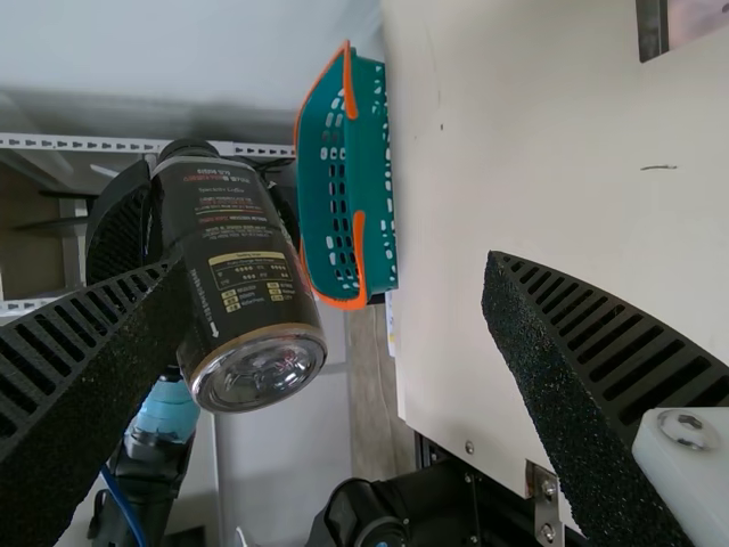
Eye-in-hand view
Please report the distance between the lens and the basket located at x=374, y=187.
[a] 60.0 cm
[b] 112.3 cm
a

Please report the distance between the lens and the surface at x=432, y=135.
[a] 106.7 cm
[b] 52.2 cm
b

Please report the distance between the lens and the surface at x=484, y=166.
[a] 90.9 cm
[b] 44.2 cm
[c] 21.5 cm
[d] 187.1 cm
b

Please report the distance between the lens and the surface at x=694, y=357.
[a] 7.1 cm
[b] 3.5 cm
a

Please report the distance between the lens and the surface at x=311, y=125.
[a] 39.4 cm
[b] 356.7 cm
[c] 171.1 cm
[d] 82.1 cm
d

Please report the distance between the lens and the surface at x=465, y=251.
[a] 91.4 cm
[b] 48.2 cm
b

